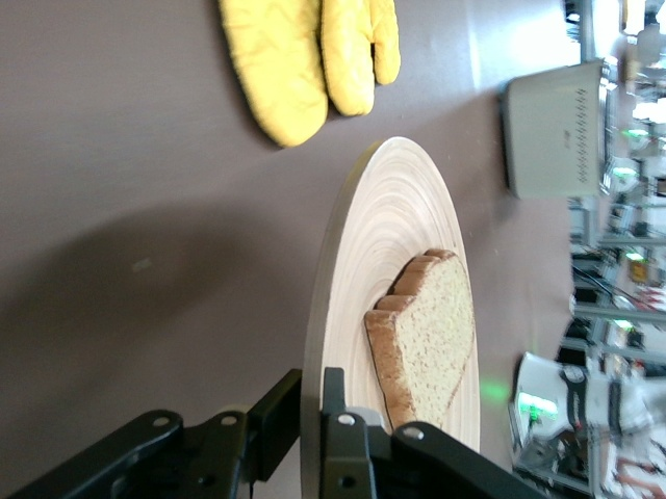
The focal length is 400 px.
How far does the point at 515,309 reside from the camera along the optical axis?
37.12 inches

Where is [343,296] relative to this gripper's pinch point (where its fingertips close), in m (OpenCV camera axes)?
(0.014, -0.041, 0.039)

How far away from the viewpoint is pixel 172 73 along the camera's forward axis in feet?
0.922

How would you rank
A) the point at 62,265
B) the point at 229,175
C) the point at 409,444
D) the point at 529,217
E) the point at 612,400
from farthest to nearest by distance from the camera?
the point at 529,217
the point at 612,400
the point at 229,175
the point at 62,265
the point at 409,444

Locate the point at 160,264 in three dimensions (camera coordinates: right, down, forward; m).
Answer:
(-0.122, 0.007, 0.280)

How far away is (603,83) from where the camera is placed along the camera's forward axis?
0.676m

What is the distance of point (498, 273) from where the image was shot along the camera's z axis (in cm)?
84.0

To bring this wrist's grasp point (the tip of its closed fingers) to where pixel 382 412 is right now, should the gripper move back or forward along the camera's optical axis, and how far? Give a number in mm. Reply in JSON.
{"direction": "forward", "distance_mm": 76}

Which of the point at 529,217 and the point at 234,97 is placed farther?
the point at 529,217

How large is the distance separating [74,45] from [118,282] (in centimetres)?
14.3

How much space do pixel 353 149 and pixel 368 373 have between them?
0.924 feet

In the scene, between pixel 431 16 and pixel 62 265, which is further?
pixel 431 16

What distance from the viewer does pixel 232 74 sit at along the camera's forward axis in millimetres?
318

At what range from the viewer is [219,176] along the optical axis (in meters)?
0.313

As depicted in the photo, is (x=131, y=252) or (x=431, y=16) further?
(x=431, y=16)

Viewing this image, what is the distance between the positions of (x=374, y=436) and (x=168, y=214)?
224mm

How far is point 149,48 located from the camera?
26.8 centimetres

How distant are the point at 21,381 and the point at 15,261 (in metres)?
0.066

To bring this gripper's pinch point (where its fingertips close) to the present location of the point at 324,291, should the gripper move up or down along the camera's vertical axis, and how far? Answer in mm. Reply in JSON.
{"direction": "up", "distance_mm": 48}

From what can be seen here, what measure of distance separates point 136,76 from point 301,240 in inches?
7.44

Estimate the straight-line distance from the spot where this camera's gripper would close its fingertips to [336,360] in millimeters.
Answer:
33

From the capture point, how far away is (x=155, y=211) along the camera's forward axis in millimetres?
276

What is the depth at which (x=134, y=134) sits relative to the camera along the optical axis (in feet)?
0.863

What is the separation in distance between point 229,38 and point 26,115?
0.150m

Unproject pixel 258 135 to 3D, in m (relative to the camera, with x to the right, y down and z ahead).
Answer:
(-0.066, -0.100, 0.341)

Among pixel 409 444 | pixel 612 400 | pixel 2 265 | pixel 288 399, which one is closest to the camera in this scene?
pixel 409 444

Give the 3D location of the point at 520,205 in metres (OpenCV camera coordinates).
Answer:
(0.438, -0.116, 0.952)
